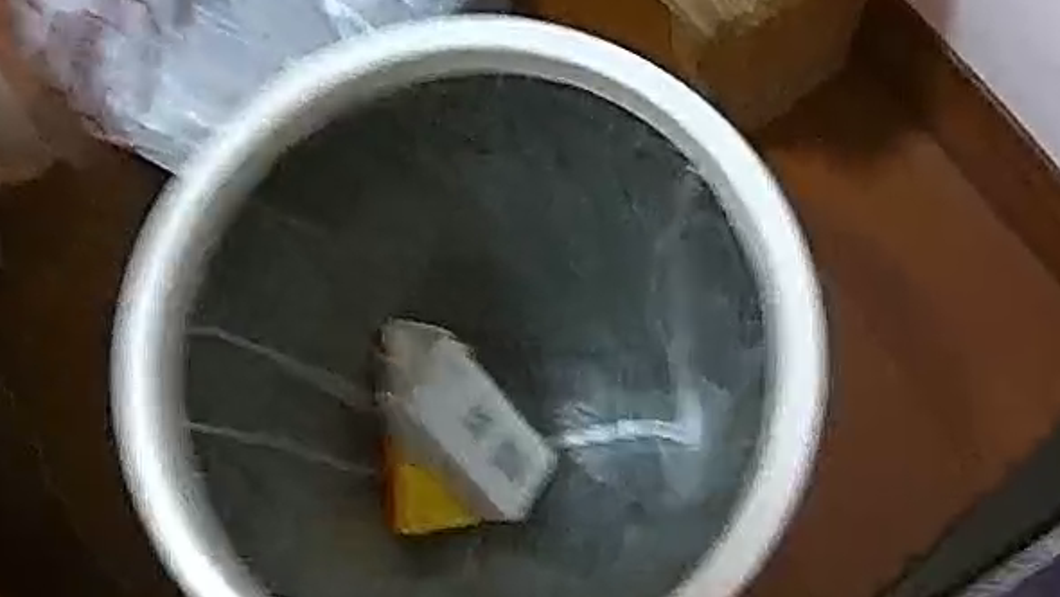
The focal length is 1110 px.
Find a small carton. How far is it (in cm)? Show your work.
Position in the image: (464, 418)
Opposite edges: (459, 340), (474, 525)
Size in pixels = √((474 − 459)² + (525 − 340)²) = 186 px
Actual size ≈ 10.1 cm
Depth = focal length × actual size / size in pixels = 1110 × 10.1 / 186 = 60.3 cm
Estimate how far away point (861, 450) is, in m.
0.615
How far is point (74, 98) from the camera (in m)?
0.666
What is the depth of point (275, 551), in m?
0.435
